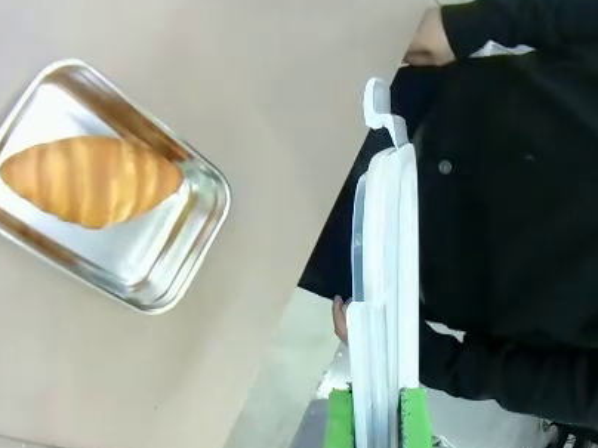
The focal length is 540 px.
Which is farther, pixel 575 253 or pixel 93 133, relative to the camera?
pixel 575 253

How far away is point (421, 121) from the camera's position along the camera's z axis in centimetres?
63.5

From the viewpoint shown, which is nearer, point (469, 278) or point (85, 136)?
point (85, 136)

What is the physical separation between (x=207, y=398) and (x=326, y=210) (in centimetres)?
23.1

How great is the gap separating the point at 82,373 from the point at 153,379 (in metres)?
0.07

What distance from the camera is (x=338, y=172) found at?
0.58 m

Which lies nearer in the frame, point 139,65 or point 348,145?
point 139,65

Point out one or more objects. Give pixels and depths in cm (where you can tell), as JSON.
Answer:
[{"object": "croissant", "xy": [92, 179], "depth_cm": 36.5}, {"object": "clear lid", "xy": [387, 262]}]

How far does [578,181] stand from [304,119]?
27.5cm

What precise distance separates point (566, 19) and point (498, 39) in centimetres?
9.1

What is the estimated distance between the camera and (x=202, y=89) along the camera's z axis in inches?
18.08

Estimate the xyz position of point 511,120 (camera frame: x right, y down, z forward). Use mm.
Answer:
(219, -110, 524)

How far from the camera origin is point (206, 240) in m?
0.44

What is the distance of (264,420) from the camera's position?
1.69m

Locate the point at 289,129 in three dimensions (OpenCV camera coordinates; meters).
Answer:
(-0.010, -0.094, 0.528)

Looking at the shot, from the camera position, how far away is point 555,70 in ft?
1.65

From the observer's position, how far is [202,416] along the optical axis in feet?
1.66

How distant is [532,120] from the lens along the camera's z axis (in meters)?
0.50
